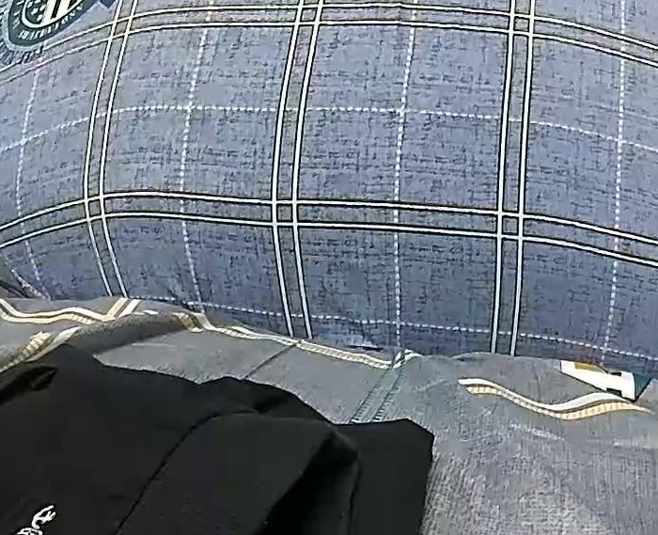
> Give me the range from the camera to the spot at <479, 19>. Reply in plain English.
Approximately 39.6 centimeters.
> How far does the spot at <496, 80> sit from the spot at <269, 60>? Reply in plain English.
Close to 16.4 centimeters.
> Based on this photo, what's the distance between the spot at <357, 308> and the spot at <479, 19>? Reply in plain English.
About 23.9 centimeters apart.
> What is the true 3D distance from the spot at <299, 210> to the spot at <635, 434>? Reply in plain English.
Approximately 26.6 centimeters.
